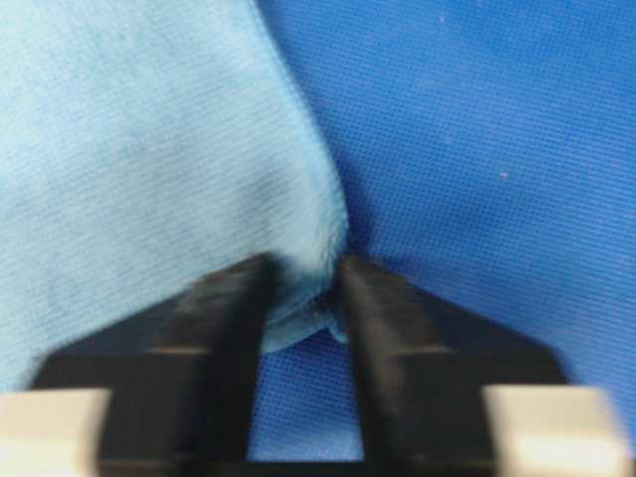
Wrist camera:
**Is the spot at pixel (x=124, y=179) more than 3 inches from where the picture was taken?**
yep

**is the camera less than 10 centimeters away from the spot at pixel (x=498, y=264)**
nope

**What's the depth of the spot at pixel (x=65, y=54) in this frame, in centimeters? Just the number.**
17.3

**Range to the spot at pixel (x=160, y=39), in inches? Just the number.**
6.9

